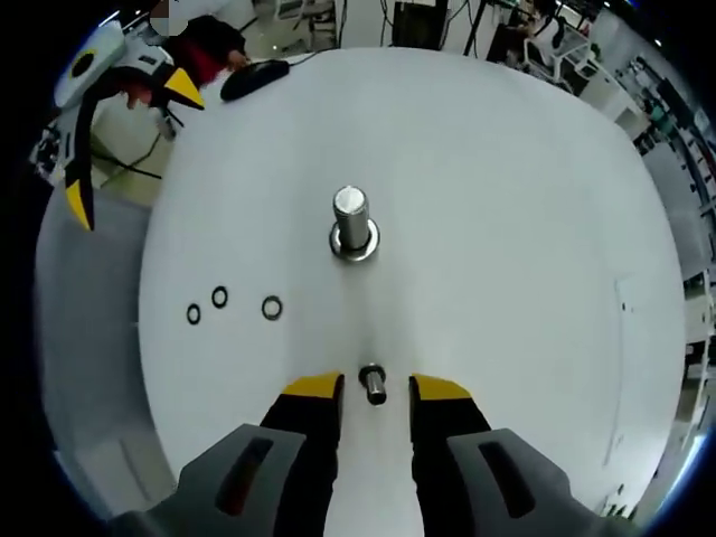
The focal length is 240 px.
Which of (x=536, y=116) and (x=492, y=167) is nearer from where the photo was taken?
(x=492, y=167)

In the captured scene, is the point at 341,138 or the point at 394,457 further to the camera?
the point at 341,138

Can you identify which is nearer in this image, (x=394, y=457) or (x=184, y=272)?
(x=394, y=457)

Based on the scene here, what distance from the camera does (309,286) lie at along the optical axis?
177 mm

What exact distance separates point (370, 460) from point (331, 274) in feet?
0.50

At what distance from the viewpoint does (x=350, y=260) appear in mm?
167

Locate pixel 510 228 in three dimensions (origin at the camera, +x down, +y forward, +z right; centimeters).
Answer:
(-4.2, 18.9, 13.4)

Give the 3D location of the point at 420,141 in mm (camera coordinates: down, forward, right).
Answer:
(-135, 212, 54)

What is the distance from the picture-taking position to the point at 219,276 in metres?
0.18

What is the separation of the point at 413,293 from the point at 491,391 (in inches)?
4.15

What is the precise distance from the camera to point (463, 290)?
0.577 ft

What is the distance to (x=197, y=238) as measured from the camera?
0.19m

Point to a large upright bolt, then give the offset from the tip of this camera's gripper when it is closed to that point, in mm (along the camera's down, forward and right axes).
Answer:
(352, 219), offset (-91, -1, -11)

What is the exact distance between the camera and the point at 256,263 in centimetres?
18.1

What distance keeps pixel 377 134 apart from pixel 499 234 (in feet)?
0.50

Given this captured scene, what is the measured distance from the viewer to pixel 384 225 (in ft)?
0.62

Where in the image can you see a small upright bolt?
(371, 384)

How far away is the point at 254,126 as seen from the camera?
0.723 ft

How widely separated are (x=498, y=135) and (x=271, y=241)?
0.912ft
